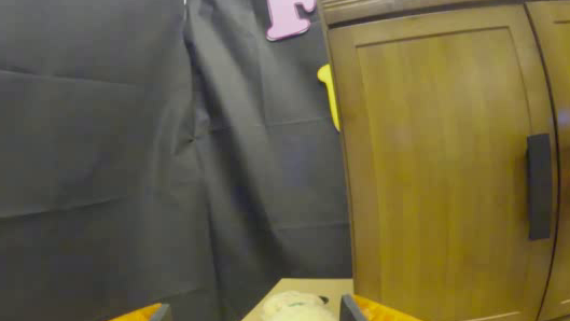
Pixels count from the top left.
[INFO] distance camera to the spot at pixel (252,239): 1.348 m
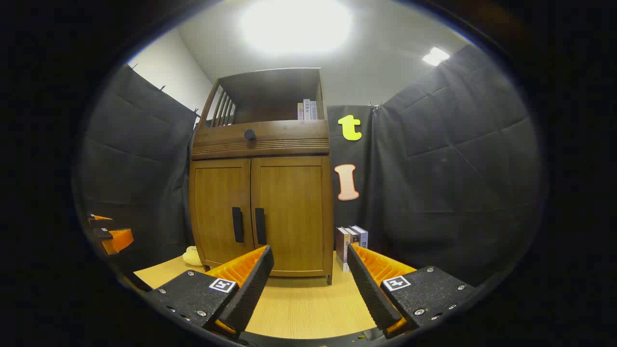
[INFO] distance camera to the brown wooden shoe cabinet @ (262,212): 0.475 m
